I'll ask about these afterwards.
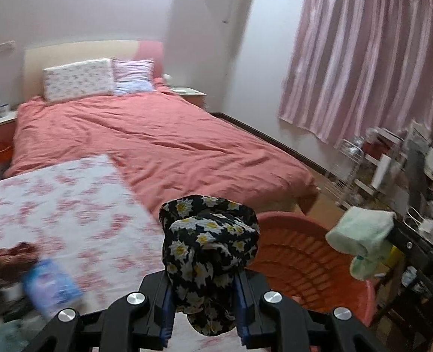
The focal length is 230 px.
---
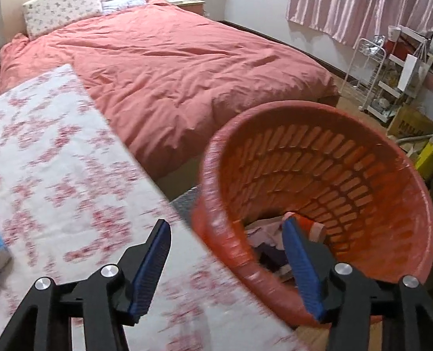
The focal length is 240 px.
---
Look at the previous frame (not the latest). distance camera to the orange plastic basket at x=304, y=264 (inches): 17.4
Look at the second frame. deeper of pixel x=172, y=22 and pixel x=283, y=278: pixel x=172, y=22
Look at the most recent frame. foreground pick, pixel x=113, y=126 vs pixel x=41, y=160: pixel x=41, y=160
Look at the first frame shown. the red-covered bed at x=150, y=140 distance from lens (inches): 48.1
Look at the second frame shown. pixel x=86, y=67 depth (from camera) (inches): 34.7
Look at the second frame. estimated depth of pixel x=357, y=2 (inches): 56.0
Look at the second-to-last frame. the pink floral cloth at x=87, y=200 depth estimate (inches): 13.3
